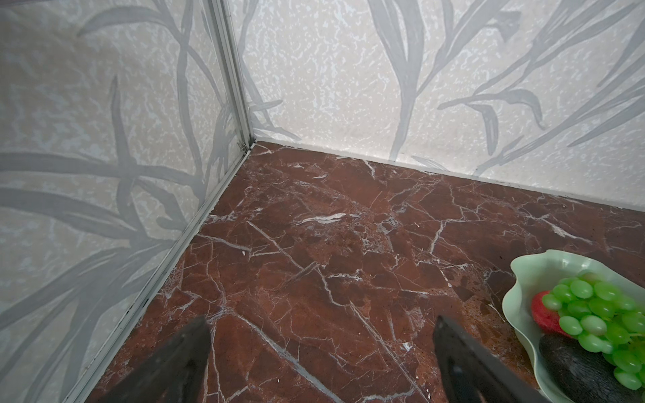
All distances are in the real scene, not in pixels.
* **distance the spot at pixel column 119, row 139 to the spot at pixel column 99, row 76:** 73 mm.
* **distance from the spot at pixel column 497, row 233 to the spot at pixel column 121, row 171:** 641 mm.
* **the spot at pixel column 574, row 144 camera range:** 466 mm.
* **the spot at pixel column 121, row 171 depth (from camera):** 324 mm.
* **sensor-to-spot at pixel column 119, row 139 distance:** 313 mm.
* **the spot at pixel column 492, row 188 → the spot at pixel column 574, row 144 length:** 167 mm.
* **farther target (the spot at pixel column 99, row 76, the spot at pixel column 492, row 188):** The spot at pixel column 492, row 188.
